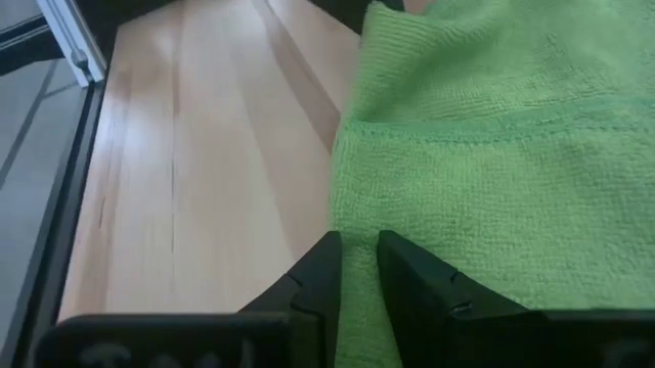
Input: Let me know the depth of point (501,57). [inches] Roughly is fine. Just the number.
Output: 6
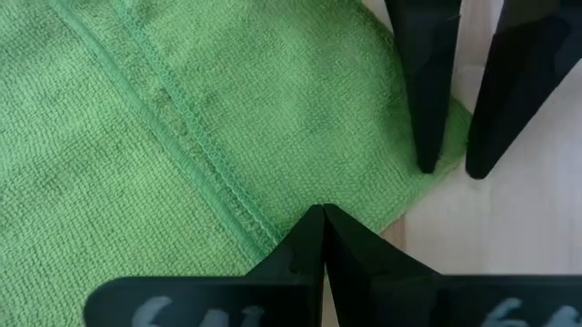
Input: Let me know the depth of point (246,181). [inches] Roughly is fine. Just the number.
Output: 5
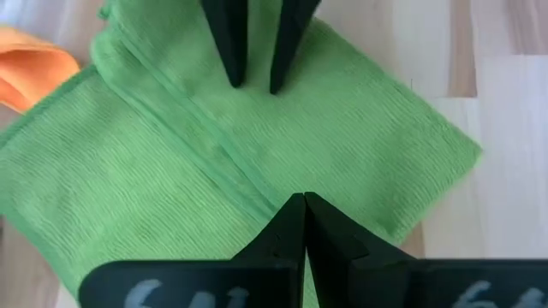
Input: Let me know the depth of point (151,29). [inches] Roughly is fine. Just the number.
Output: 6
